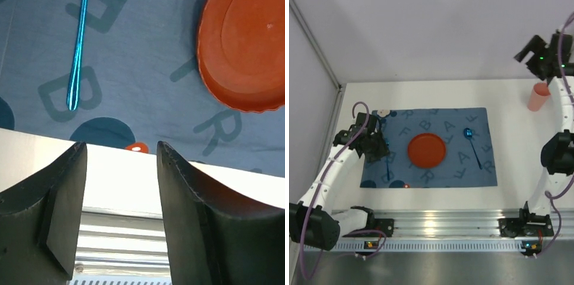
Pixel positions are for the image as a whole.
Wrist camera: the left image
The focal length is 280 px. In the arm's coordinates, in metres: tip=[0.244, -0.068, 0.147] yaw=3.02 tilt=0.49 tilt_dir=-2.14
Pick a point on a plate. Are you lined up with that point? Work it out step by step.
Plate: at (275, 24)
Going straight down, the gripper lands at: (91, 75)
Offset right in the picture ≈ 0.181 m
Offset up in the picture ≈ 0.040 m
Picture right, in the arm's axes = (cos(yaw), sin(yaw)) = (cos(3.02), sin(3.02)) = (-0.993, 0.121)
Picture up, in the arm's axes = (-sin(yaw), cos(yaw)) = (-0.121, -0.993)
Move = offset right × picture right + offset up × picture up = 0.181 × (-0.993, 0.121) + 0.040 × (-0.121, -0.993) = (-0.185, -0.018) m
Goal = tip + move = (0.244, -0.068) + (-0.185, -0.018) = (0.059, -0.086) m
Distance to move = √((-0.185)² + (-0.018)²) = 0.186 m
Lined up (within 0.02 m)? 0.186 ≥ 0.02, so no
